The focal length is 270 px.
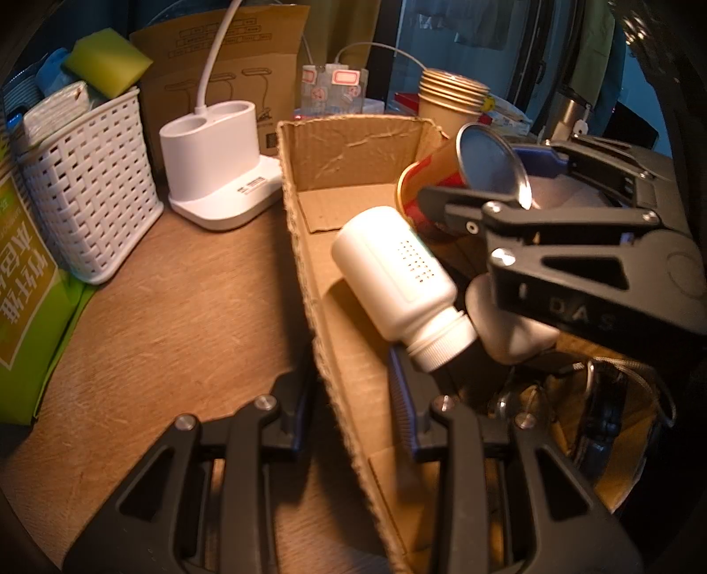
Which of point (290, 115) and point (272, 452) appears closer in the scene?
point (272, 452)

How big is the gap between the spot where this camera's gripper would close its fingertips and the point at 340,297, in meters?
0.036

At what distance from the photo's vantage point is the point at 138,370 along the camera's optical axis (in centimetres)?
11.0

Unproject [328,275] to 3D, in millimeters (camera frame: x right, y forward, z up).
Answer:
(-13, 162, 6)

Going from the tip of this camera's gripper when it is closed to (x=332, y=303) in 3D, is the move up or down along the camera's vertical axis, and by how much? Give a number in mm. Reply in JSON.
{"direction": "up", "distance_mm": 25}

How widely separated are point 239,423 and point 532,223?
4.31 inches

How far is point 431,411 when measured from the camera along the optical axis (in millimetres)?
77

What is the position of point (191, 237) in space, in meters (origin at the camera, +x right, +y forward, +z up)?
(-0.119, 0.176, 0.036)

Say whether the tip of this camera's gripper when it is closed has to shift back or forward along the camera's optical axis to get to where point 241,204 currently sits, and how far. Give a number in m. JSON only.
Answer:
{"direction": "forward", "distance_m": 0.054}

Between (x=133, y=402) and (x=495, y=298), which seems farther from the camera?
(x=133, y=402)

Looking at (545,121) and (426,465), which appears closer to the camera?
(426,465)

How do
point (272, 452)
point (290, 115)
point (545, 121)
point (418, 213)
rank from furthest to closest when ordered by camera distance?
point (545, 121) → point (290, 115) → point (418, 213) → point (272, 452)

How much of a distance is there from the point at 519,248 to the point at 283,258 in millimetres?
138

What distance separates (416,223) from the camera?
0.479ft

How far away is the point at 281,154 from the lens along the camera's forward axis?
12.4cm

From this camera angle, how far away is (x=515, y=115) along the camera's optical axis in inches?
17.18

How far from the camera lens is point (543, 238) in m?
0.073

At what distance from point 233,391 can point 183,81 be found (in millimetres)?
256

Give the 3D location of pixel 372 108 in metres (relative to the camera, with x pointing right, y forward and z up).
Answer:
(0.035, 0.365, 0.282)

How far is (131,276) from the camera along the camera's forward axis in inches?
5.81

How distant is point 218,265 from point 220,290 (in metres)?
0.021

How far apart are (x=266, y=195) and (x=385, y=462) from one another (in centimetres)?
19.2

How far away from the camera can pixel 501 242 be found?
7.7 centimetres

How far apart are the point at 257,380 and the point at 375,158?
0.624 feet

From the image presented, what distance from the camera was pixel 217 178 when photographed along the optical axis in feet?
0.619

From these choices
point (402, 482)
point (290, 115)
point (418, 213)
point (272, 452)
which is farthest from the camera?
point (290, 115)

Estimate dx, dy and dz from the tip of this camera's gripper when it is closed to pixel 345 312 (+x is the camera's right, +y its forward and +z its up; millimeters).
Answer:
(-3, 16, 20)
